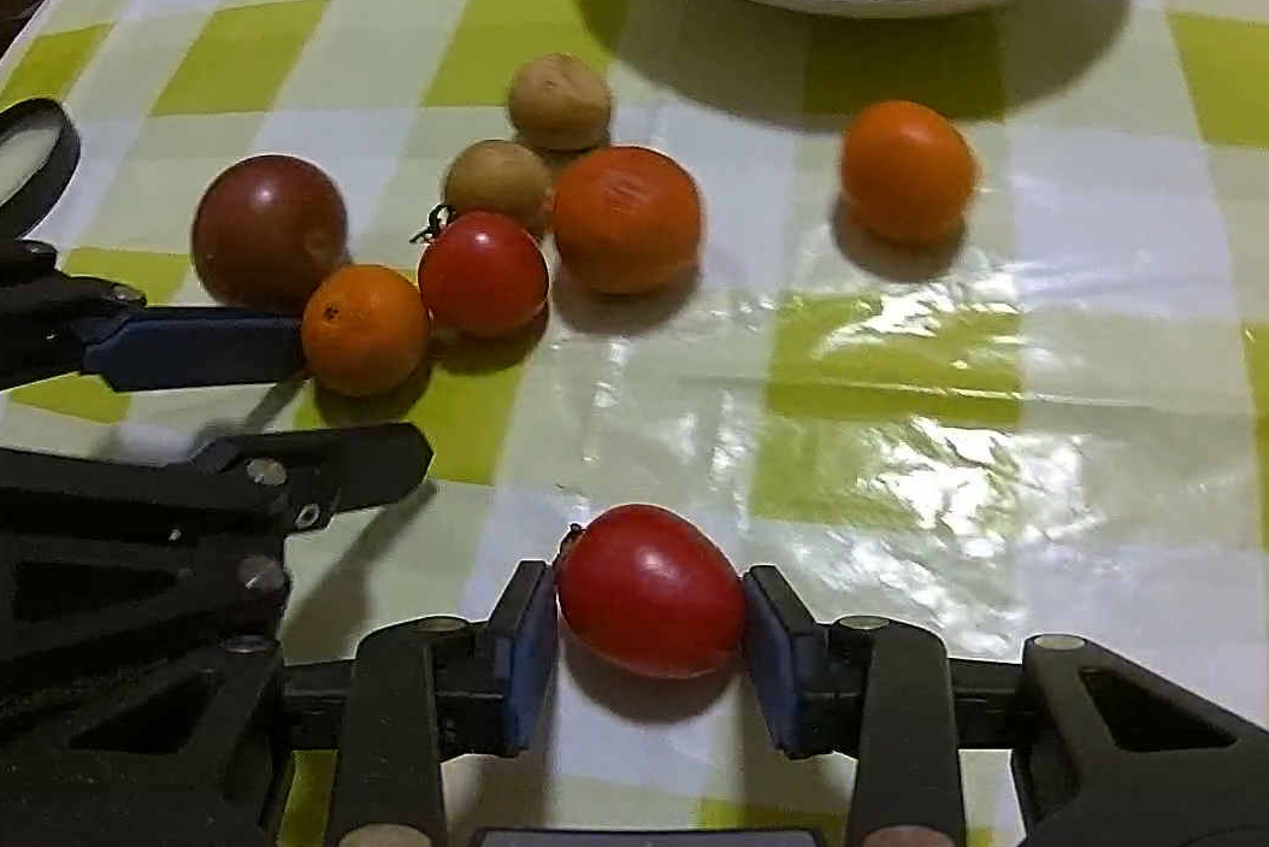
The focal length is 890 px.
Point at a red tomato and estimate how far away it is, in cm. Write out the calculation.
Position in the image: (645, 588)
Opposite edges: (585, 530), (721, 665)
Size in the image = √((721 − 585)² + (665 − 530)²) = 192 px
True size ≈ 3.1 cm
Depth = focal length × true size ÷ size in the image = 890 × 3.1 ÷ 192 = 14.4 cm
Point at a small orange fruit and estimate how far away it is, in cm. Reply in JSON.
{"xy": [905, 159], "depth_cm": 18.7}
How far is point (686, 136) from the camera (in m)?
0.23
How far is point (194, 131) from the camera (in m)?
0.26
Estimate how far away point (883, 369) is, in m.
0.19
